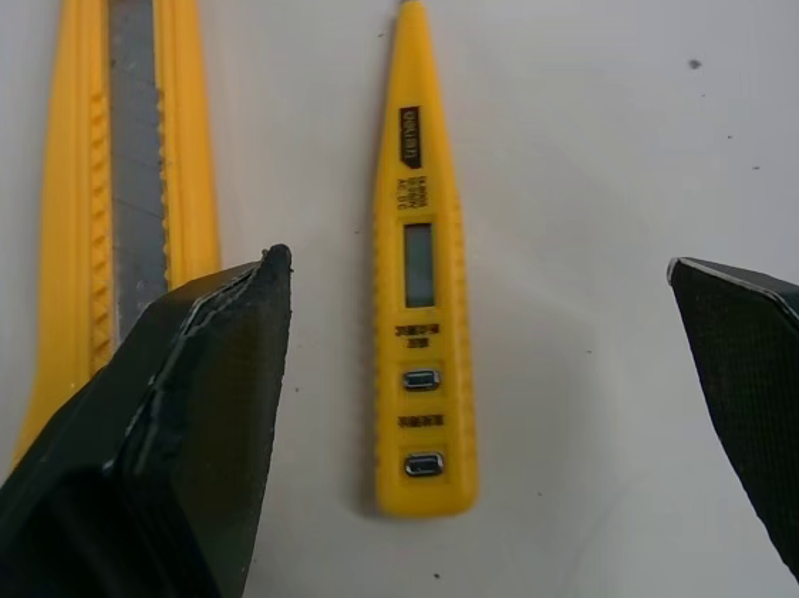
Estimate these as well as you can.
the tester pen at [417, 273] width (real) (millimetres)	18
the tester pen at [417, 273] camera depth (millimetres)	111
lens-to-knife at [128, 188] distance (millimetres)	118
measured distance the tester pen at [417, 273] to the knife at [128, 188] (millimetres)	65
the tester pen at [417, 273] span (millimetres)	112
